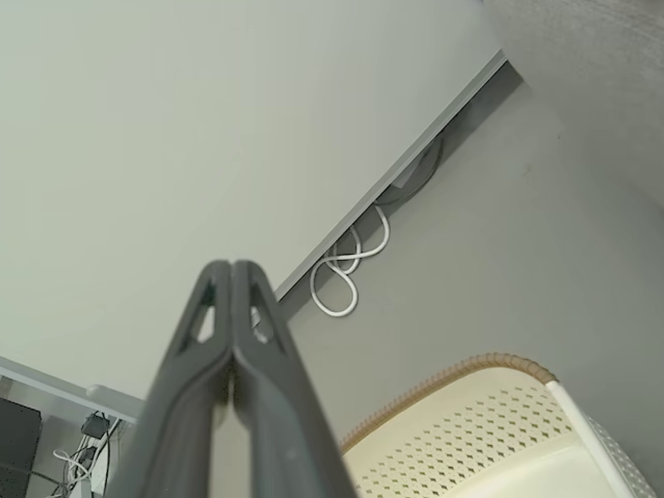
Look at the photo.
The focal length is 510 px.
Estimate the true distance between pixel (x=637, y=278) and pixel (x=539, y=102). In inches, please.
I'd say 12.6 in.
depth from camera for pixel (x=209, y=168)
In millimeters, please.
Its depth is about 749 mm.
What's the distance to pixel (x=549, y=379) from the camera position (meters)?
Maybe 0.406 m.
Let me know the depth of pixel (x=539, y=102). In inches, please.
Close to 30.7 in.
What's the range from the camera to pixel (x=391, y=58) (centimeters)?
72.8 cm, roughly.
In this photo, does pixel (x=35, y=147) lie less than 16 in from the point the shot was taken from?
nope
